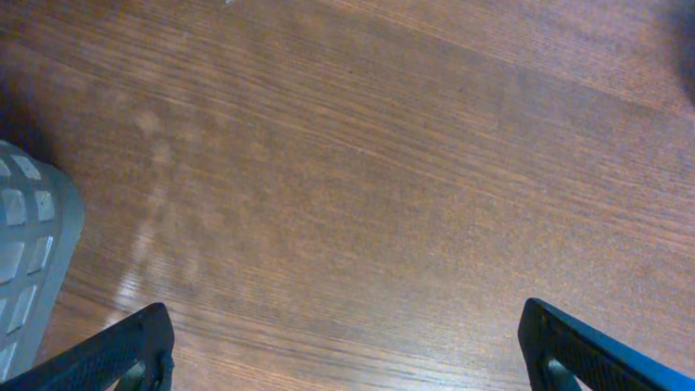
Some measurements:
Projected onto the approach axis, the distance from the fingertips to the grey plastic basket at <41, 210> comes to 11 centimeters.
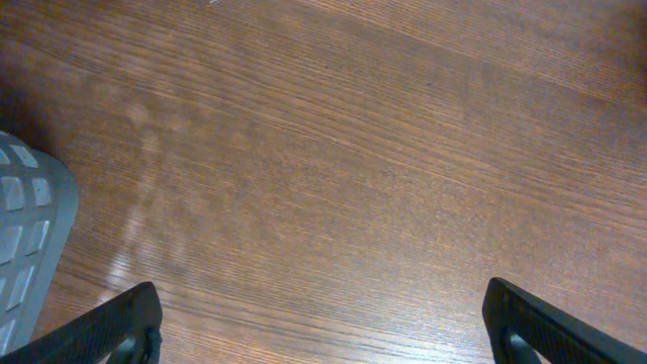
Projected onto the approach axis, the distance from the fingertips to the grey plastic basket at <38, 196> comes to 11 centimeters.
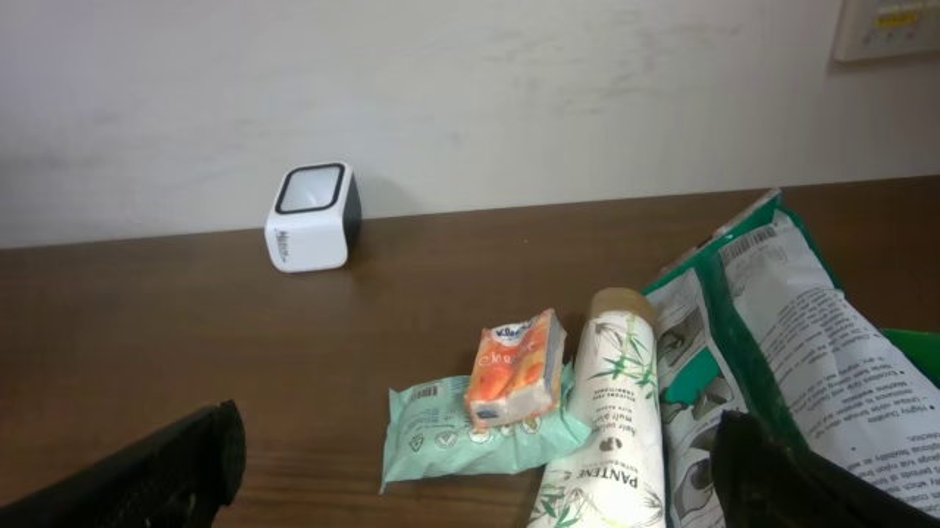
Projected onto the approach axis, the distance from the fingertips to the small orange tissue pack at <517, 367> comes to 15 centimeters.
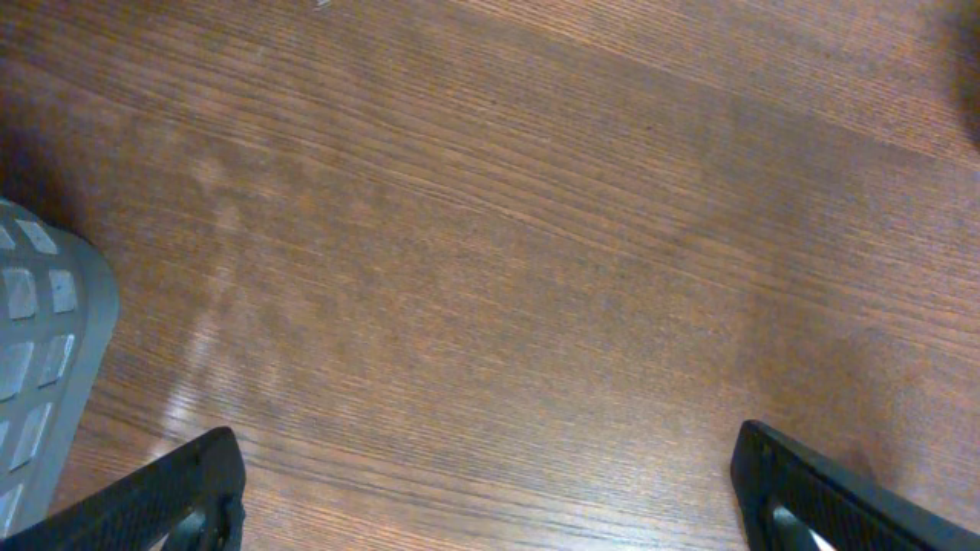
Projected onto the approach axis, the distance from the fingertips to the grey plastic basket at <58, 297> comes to 11 centimeters.
